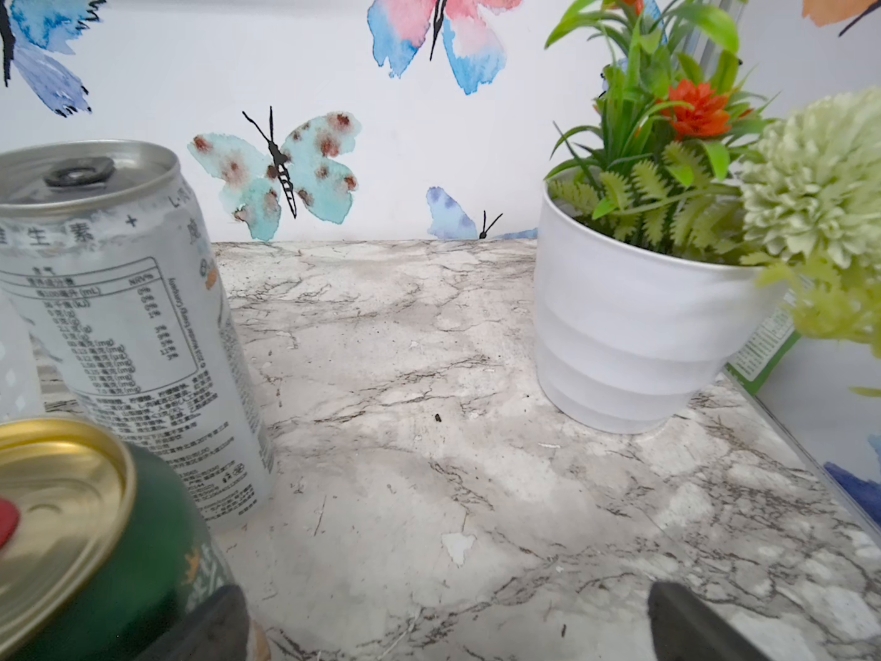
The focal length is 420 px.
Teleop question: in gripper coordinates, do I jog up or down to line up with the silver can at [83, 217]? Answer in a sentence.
For pointing at the silver can at [83, 217], the required vertical shift in gripper coordinates is up.

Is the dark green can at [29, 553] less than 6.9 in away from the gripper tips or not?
Yes.

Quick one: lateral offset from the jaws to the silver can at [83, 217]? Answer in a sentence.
With respect to the gripper tips, the lateral displacement of the silver can at [83, 217] is 3.6 in to the left.

